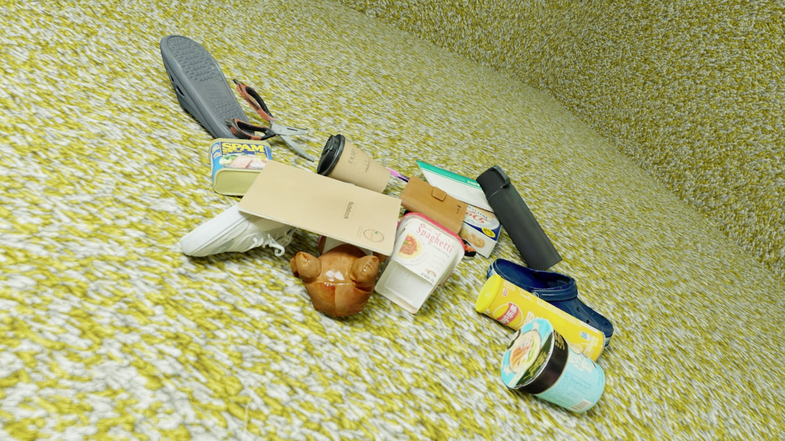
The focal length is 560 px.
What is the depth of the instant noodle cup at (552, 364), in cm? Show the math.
Edge pixels: (514, 335), (594, 405)
Physical size parallel to the image plane ≈ 15.6 cm
Apparent size = √((594 - 514)² + (405 - 335)²) = 106 px
Distance from the camera = focal length × physical size / apparent size = 560 × 15.6 / 106 = 82.4 cm
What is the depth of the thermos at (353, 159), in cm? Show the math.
Edge pixels: (320, 155), (389, 176)
Physical size parallel to the image plane ≈ 14.2 cm
Apparent size = √((389 - 320)² + (176 - 155)²) = 72 px
Distance from the camera = focal length × physical size / apparent size = 560 × 14.2 / 72 = 110.4 cm
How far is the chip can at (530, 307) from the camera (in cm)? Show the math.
Edge pixels: (480, 290), (602, 350)
Physical size parallel to the image plane ≈ 23.1 cm
Apparent size = √((602 - 480)² + (350 - 290)²) = 136 px
Distance from the camera = focal length × physical size / apparent size = 560 × 23.1 / 136 = 95.1 cm
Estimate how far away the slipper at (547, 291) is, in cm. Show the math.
Edge pixels: (494, 260), (613, 329)
Physical size parallel to the image plane ≈ 25.6 cm
Apparent size = √((613 - 494)² + (329 - 260)²) = 138 px
Distance from the camera = focal length × physical size / apparent size = 560 × 25.6 / 138 = 103.9 cm
